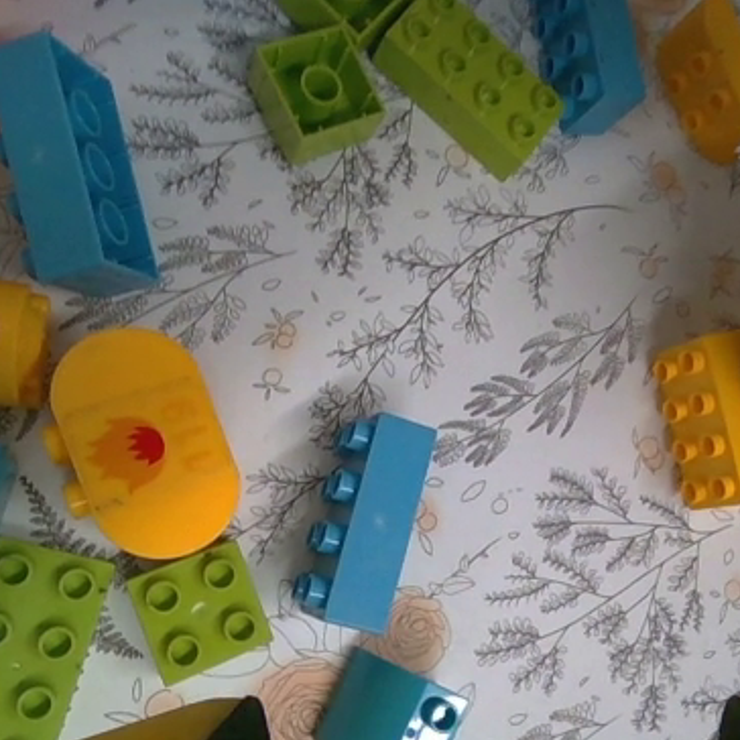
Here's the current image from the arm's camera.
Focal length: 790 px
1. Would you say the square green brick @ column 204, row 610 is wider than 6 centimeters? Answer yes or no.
no
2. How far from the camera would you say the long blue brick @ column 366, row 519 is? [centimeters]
It's roughly 23.1 centimeters from the lens.
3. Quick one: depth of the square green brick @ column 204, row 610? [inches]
Roughly 8.7 inches from the viewpoint.
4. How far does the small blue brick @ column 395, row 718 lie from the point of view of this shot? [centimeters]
Close to 23.3 centimeters.
